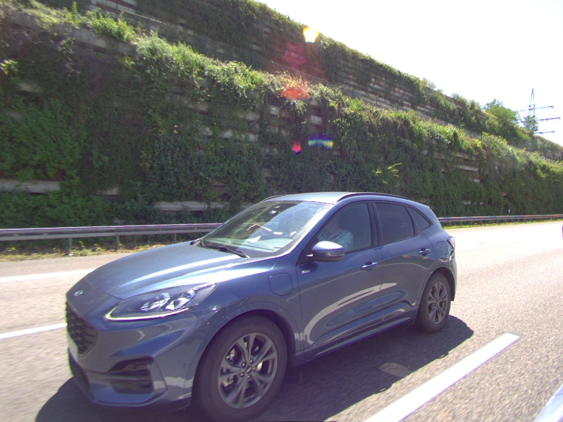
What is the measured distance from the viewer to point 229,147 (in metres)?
18.1

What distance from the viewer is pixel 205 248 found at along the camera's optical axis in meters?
3.77

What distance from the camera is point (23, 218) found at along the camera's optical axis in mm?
12599

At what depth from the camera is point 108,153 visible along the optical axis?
14.6 meters

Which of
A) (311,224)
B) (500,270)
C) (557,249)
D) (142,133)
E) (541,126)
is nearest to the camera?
(311,224)

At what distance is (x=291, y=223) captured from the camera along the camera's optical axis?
4647 millimetres

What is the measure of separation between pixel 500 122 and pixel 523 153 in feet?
34.5

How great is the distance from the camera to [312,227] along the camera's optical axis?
13.2 ft

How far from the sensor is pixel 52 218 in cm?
1314

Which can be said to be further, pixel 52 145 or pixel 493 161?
pixel 493 161

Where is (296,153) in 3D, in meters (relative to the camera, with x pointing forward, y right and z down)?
(20.88, 0.92, -3.30)

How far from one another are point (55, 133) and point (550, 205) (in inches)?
2461

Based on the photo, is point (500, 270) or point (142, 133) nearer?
point (500, 270)

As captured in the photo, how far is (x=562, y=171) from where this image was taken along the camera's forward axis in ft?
190

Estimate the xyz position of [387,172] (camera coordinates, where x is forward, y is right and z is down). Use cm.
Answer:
(2616, 811, -283)

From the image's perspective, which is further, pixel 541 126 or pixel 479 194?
pixel 541 126

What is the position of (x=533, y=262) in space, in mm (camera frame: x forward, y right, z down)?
(9218, 6856, 1346)

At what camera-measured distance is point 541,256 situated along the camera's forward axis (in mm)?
10298

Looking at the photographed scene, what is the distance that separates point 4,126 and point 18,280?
27.1 ft

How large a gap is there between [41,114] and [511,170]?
4938 centimetres

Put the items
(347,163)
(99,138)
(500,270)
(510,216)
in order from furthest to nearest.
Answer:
(510,216), (347,163), (99,138), (500,270)

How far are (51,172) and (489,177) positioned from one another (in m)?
40.7

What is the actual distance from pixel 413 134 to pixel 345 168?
1050 centimetres
